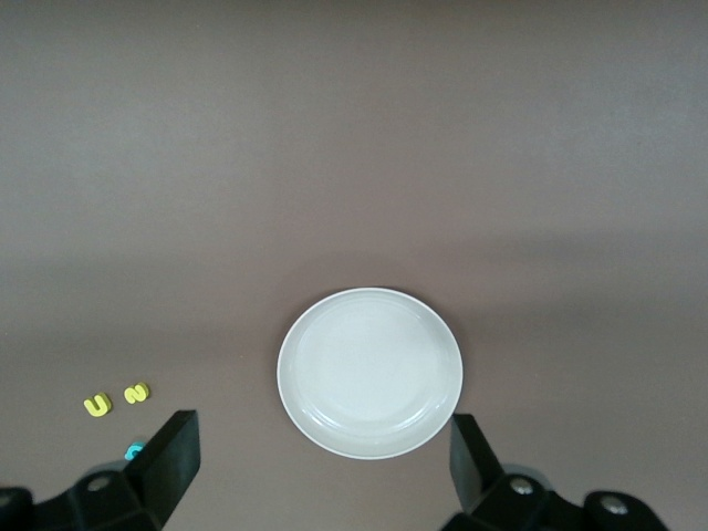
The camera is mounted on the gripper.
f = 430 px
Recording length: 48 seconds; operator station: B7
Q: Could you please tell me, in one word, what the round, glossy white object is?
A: Plate
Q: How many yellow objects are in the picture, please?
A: There are two yellow objects.
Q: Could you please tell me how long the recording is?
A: 48 seconds
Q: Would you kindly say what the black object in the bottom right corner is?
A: It is one of the gripper's fingers.
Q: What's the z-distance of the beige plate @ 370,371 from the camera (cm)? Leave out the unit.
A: 47.8
